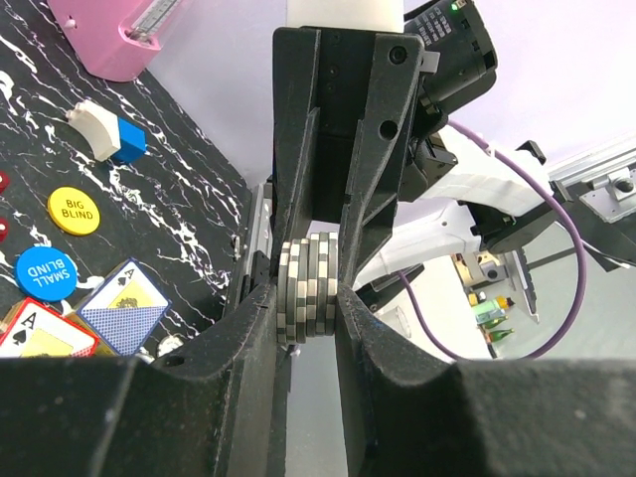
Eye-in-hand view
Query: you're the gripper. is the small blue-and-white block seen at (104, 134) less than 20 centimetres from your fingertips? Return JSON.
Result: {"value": false}
